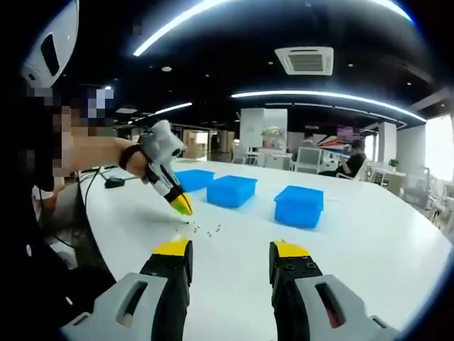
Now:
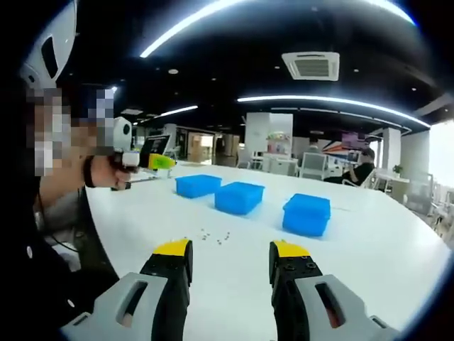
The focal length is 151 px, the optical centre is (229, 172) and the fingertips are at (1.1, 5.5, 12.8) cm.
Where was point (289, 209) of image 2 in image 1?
[281, 201]
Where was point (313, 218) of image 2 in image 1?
[306, 210]
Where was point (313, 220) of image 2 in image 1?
[306, 212]
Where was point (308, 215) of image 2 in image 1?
[300, 207]
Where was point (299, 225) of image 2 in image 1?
[291, 217]
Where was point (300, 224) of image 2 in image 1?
[293, 216]
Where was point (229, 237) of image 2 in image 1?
[220, 230]
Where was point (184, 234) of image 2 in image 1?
[176, 228]
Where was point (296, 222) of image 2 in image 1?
[288, 214]
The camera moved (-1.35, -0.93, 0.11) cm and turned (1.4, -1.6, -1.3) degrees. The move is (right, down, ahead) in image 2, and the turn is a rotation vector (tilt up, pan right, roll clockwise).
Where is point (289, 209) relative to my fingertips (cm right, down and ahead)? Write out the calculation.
Match in image 1: (281, 201)
Lens distortion: small
Corrected for the turn = (281, 201) rotated by (-1.4, 1.6, 1.3) degrees = (285, 206)
Disparity in x = 285 - 289 = -4 px, too small to triangulate
Estimated depth ≈ 32.8 cm
Right of the camera ≈ 14.2 cm
Down from the camera ≈ 8.6 cm
From the fingertips = (right, down, depth) - fingertips = (14.2, 8.6, 32.8) - (1.1, 5.5, 12.8) = (13.1, 3.1, 20.0) cm
If I closed now, would that point be between the fingertips? no
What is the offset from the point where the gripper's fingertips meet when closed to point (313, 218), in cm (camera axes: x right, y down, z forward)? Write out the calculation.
Match in image 1: (306, 210)
Lens distortion: too large to triangulate
Estimated depth ≈ 29.3 cm
Right of the camera ≈ 19.0 cm
Down from the camera ≈ 10.4 cm
From the fingertips = (right, down, depth) - fingertips = (19.0, 10.4, 29.3) - (1.1, 5.5, 12.8) = (17.9, 4.9, 16.5) cm
If I closed now, would that point be between the fingertips? no
